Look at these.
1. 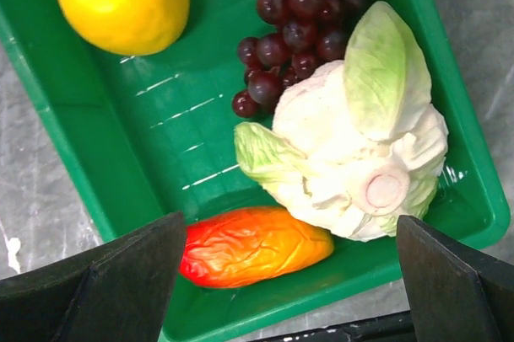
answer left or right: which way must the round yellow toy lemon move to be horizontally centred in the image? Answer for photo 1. right
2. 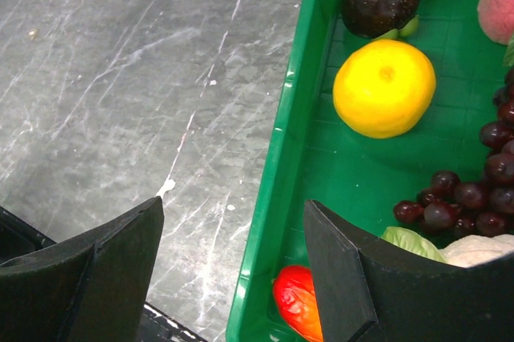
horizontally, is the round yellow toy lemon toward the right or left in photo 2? right
